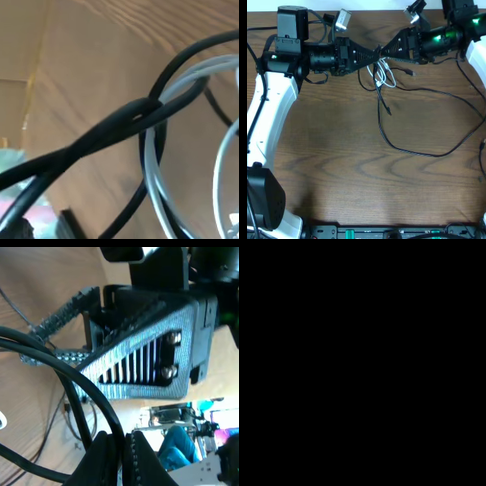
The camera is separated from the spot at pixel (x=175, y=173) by 43.9 centimeters.
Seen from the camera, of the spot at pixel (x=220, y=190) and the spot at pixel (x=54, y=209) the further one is the spot at pixel (x=54, y=209).
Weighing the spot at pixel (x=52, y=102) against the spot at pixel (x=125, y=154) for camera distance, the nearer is the spot at pixel (x=125, y=154).
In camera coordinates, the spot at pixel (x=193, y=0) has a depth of 42.2 centimeters.
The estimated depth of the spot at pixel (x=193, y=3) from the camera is 42.1 centimeters.
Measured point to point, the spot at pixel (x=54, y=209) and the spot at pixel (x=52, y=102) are 24.6 centimeters apart.
